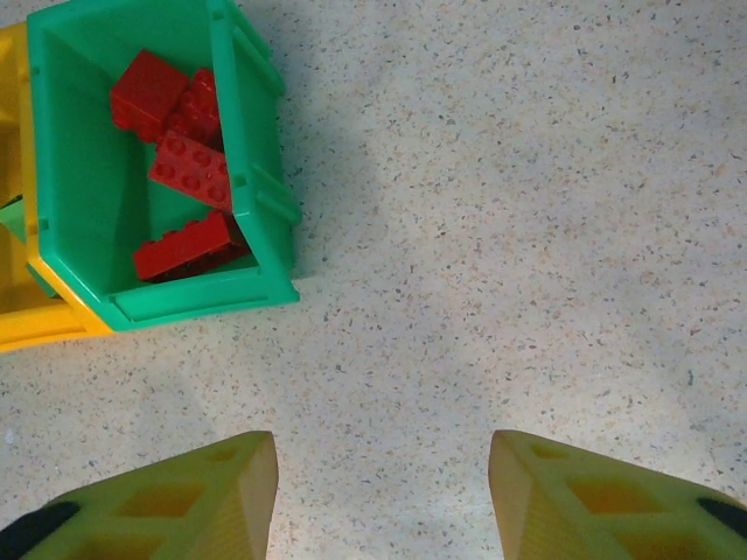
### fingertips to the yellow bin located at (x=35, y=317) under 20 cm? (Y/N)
N.

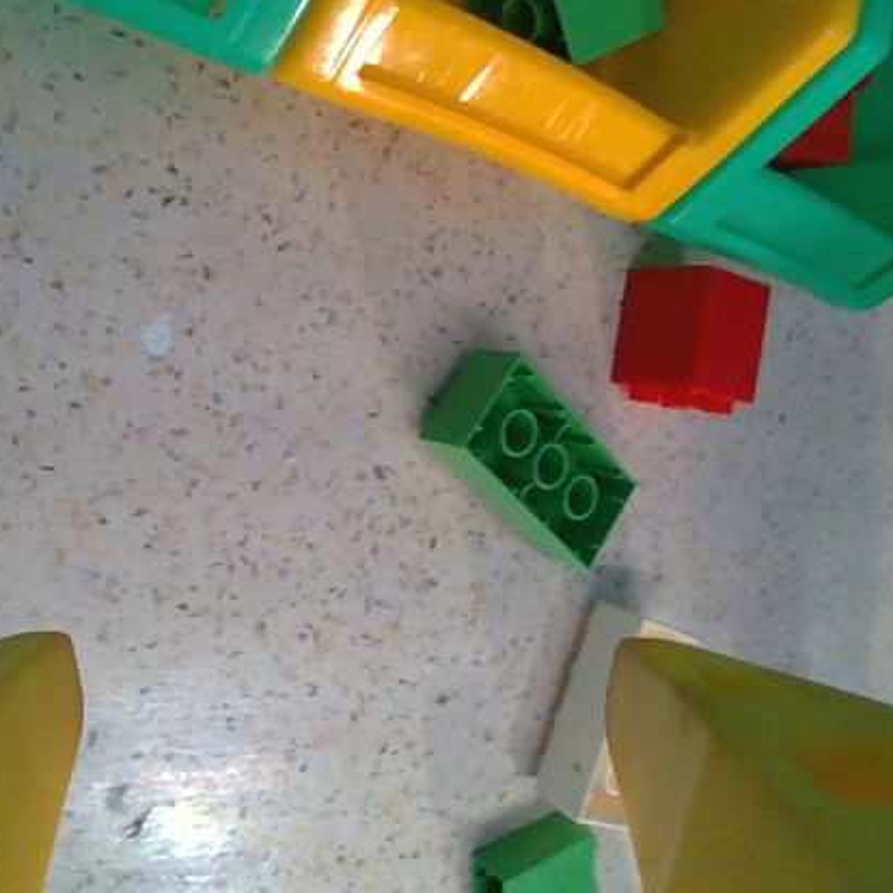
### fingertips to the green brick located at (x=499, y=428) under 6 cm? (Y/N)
N.

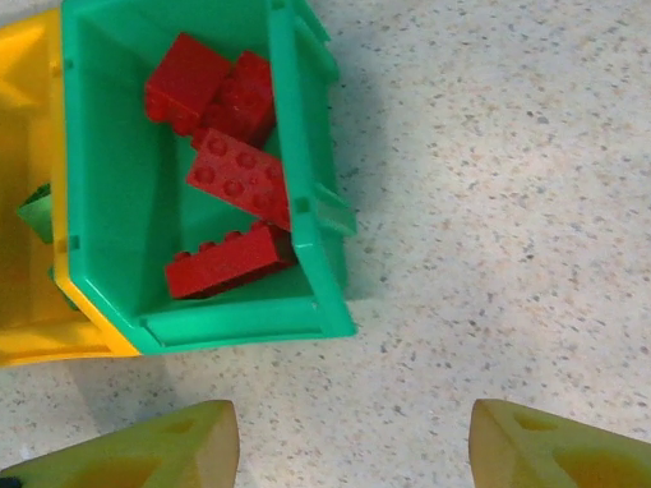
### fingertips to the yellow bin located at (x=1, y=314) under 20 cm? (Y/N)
N.

